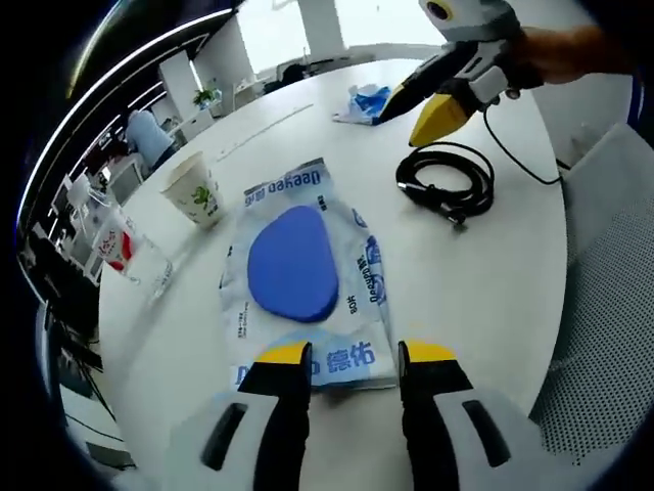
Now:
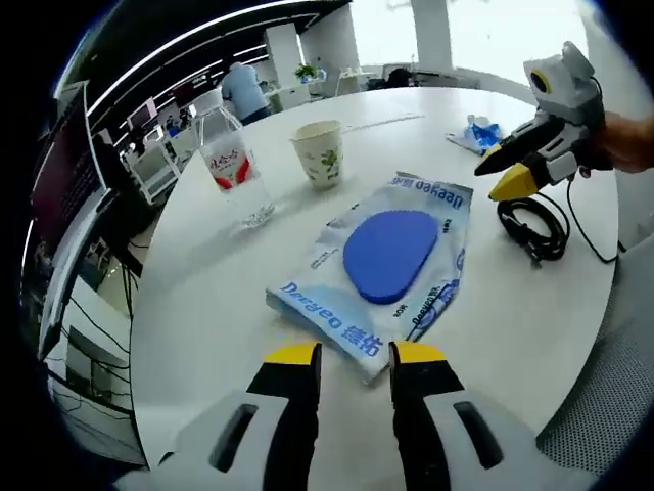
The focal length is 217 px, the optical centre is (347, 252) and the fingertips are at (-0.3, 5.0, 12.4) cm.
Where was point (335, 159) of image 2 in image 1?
[208, 193]
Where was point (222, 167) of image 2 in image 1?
[108, 251]
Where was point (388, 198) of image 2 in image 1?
[255, 219]
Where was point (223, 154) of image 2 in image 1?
[104, 239]
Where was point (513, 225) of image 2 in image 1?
[417, 192]
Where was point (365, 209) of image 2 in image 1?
[241, 246]
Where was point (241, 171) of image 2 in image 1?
[125, 247]
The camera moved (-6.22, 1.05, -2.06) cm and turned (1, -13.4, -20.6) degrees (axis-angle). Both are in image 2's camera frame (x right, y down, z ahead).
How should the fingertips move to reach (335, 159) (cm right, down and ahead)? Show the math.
Same point in image 1: (208, 193)
Lens distortion: too large to triangulate
Depth by eye ~ 26.1 cm
Right of the camera ~ -1.5 cm
Down from the camera ~ -12.0 cm
Offset = (right, down, depth) - fingertips = (-1.5, -12.0, 26.1) - (-0.3, 5.0, 12.4) = (-1.2, -17.0, 13.7) cm
Between the fingers? no
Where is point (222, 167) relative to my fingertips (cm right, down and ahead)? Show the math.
Same point in image 1: (108, 251)
Lens distortion: too large to triangulate
Depth by eye ~ 18.6 cm
Right of the camera ~ -13.1 cm
Down from the camera ~ -8.8 cm
Offset = (right, down, depth) - fingertips = (-13.1, -8.8, 18.6) - (-0.3, 5.0, 12.4) = (-12.8, -13.8, 6.2) cm
Between the fingers? no
